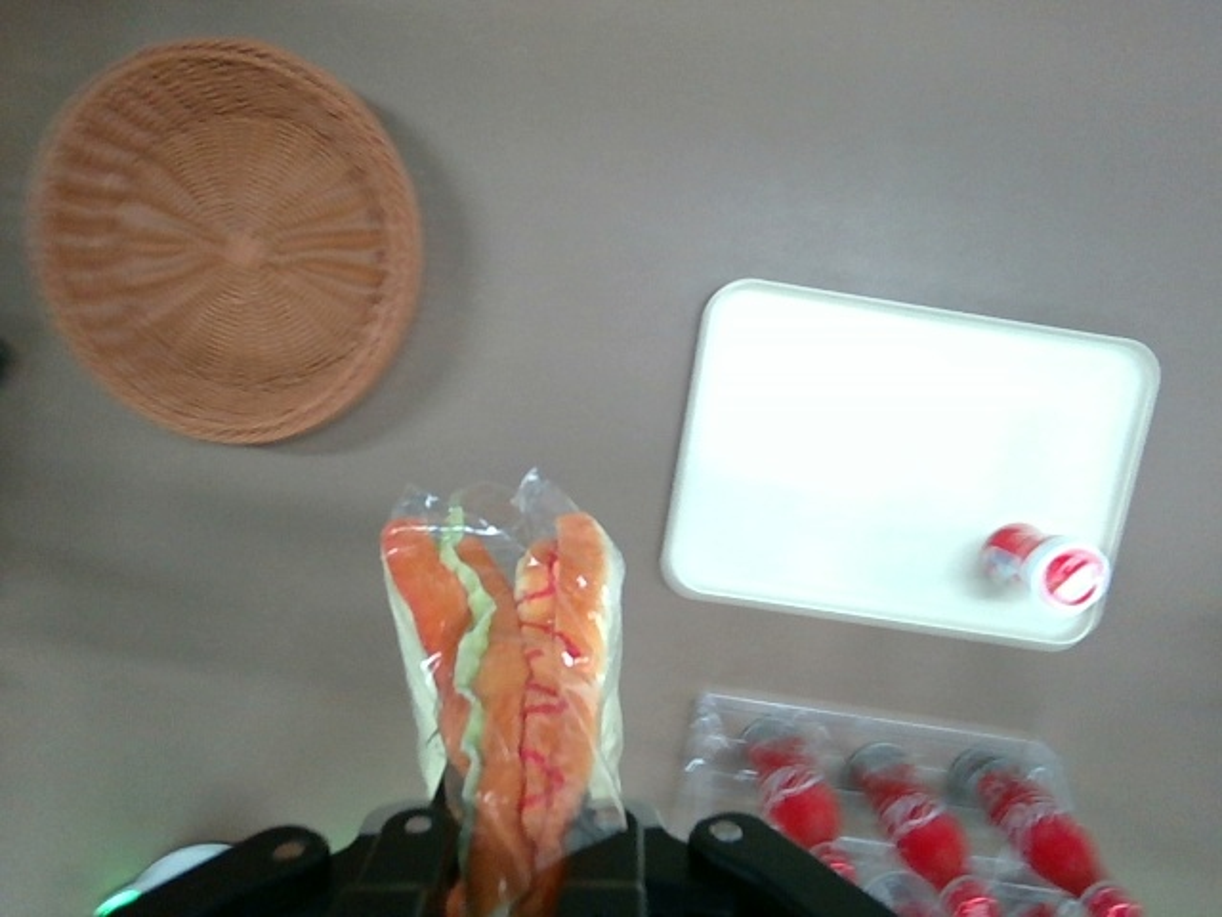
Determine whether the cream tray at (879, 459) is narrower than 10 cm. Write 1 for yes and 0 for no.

0

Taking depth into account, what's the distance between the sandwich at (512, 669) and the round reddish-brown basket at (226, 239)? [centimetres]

58.0 cm

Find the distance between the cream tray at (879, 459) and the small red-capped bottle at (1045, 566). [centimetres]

14.8 cm

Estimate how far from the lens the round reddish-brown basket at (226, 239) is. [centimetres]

58.6 cm

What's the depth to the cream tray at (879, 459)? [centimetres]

62.6 cm

